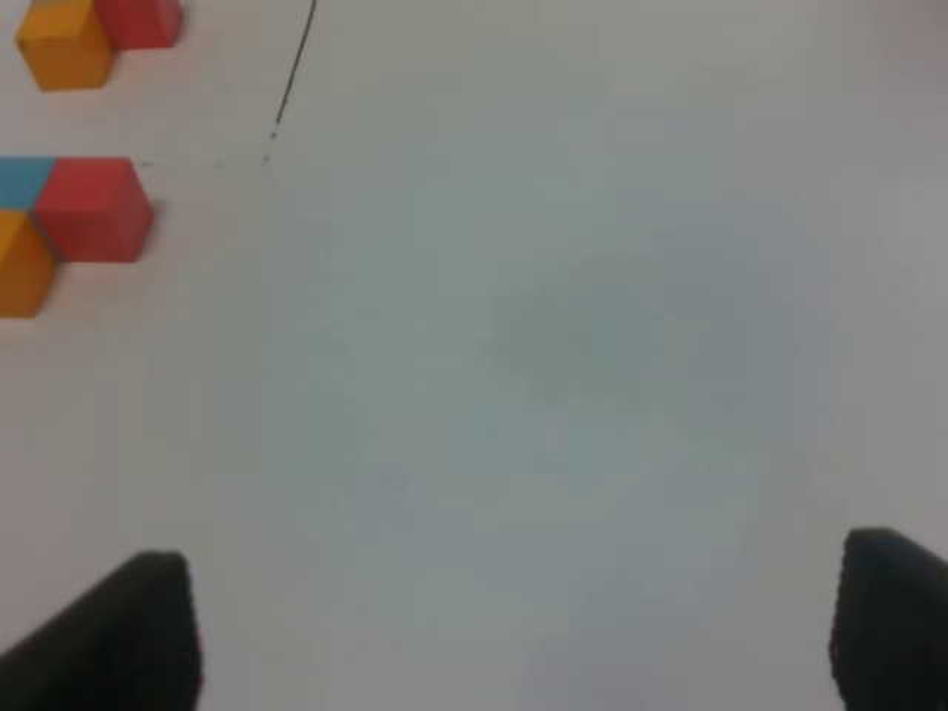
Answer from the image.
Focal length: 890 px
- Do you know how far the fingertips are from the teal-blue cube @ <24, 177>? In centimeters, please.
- Approximately 40.3 centimetres.
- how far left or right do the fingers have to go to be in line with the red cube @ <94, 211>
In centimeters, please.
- 17.9 centimetres to the left.
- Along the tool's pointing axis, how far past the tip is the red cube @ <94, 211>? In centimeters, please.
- Approximately 31.7 centimetres.
